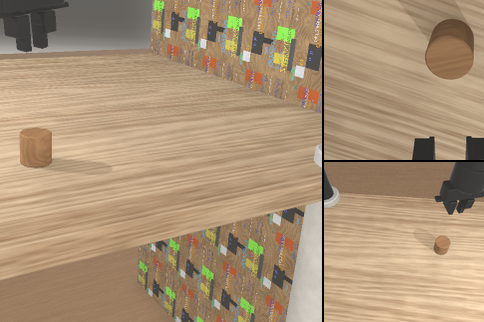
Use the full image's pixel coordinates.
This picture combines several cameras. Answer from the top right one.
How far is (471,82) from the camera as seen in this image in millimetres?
285

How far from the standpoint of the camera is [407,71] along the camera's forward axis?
294 mm

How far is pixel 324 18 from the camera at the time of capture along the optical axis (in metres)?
0.282

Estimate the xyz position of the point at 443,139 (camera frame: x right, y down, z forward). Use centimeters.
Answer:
(4.7, 7.1, 33.5)

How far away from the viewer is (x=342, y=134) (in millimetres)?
365

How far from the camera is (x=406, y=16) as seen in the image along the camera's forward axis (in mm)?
263

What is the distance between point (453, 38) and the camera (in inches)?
8.66

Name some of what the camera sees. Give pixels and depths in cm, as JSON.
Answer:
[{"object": "cylinder", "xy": [450, 49], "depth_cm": 22.5}]

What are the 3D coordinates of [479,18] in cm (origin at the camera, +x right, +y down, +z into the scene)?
(6.8, -5.5, 24.7)

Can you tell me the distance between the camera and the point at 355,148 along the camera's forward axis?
1.228 ft

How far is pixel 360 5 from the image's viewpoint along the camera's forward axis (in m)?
0.267
